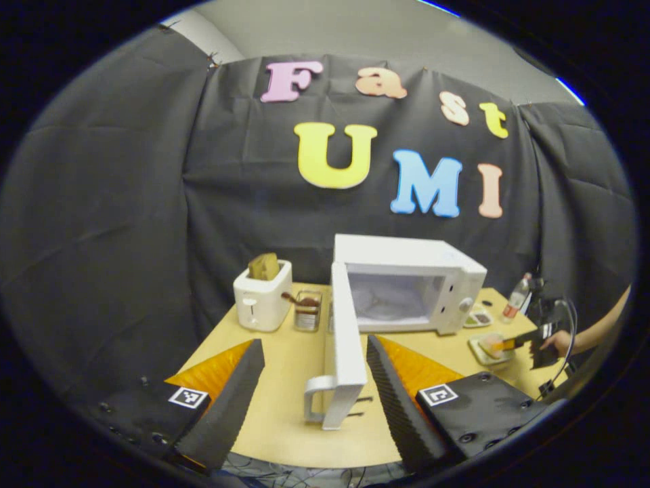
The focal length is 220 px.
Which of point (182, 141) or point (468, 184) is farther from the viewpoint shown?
point (468, 184)

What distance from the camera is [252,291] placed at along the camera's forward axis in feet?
1.73

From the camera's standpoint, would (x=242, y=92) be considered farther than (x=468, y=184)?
No

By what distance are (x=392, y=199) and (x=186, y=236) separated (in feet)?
2.95

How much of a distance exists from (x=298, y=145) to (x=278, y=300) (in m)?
0.67

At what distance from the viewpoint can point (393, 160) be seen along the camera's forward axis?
2.778ft

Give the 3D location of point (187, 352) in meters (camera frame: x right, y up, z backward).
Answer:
(-0.645, -0.584, -0.745)

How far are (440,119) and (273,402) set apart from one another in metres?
1.35

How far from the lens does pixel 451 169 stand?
840mm

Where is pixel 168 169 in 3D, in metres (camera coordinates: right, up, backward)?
(-0.603, 0.332, -0.630)

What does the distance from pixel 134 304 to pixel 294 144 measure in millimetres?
927

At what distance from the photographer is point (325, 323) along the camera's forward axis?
655 millimetres

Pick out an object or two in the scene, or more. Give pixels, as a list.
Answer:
- door [341, 346]

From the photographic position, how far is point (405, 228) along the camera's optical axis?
92.0 centimetres

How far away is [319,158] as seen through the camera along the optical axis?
2.663 feet

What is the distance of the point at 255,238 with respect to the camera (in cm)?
85.6

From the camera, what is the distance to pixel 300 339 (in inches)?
22.53
